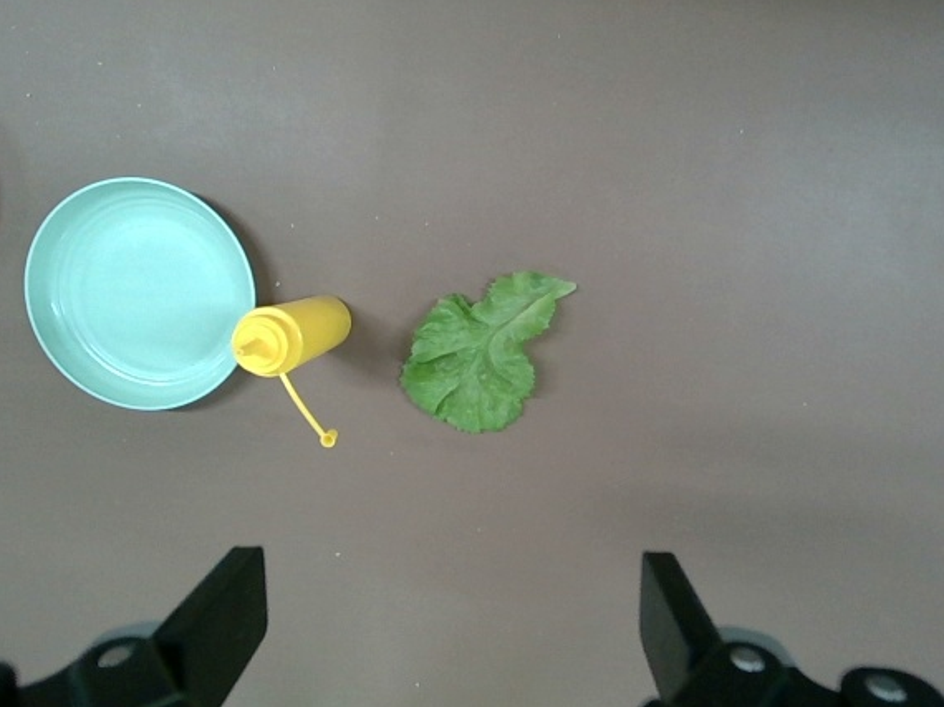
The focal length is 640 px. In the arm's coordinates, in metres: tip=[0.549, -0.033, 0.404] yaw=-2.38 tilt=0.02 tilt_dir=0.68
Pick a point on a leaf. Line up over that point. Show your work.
Leaf: at (469, 370)
Going straight down, the gripper lands at: (495, 350)
Offset right in the picture: about -0.023 m
Offset up in the picture: about -0.018 m
Picture right, in the arm's axes = (cos(yaw), sin(yaw)) = (cos(-2.38), sin(-2.38)) = (-0.724, -0.690)
Picture up, in the arm's axes = (-sin(yaw), cos(yaw)) = (0.690, -0.724)
Move = offset right * picture right + offset up * picture up = -0.023 * (-0.724, -0.690) + (-0.018) * (0.690, -0.724) = (0.004, 0.029) m
Goal = tip + move = (0.549, -0.033) + (0.004, 0.029) = (0.553, -0.004) m
Distance to move = sqrt(0.004^2 + 0.029^2) = 0.029 m
Already lined up (within 0.02 m)? 0.029 >= 0.02, so no
